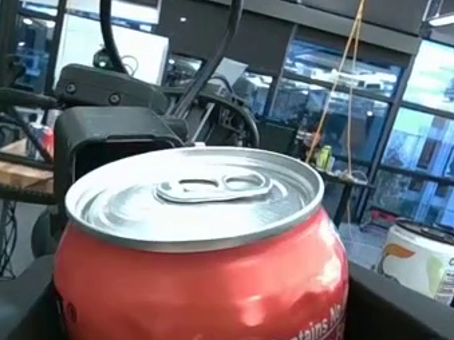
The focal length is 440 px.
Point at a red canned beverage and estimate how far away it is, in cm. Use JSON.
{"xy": [202, 277], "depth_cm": 7.5}
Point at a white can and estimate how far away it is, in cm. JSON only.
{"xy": [426, 256], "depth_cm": 30.9}
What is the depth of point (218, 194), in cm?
9.5
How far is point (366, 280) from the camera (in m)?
0.090
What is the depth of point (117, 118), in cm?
18.8
